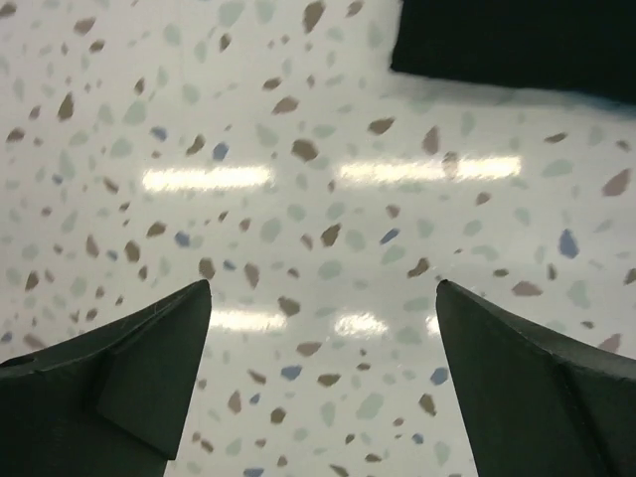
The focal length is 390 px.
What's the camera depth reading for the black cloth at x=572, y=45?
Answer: approx. 242 mm
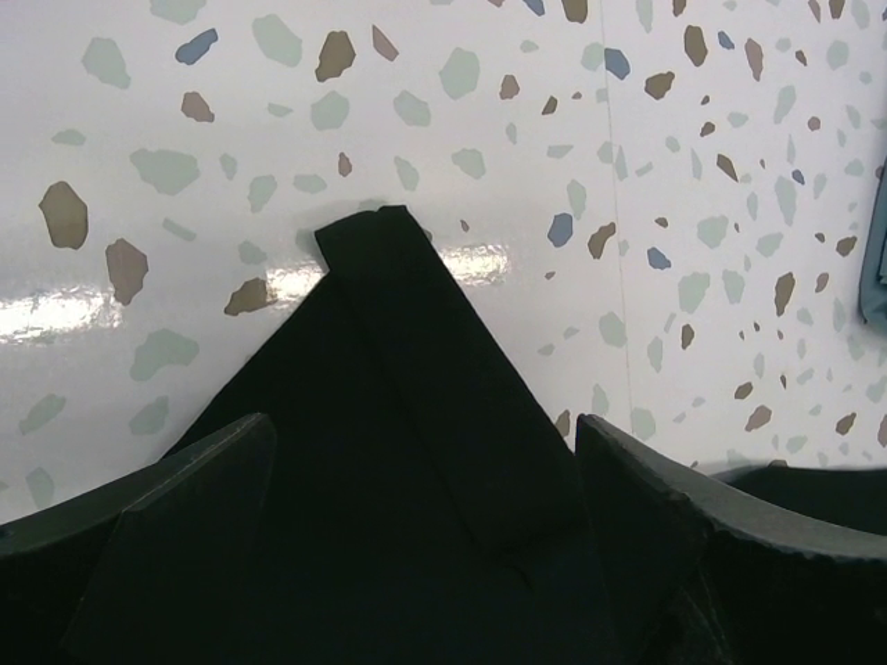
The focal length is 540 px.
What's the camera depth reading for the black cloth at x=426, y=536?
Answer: approx. 218 mm
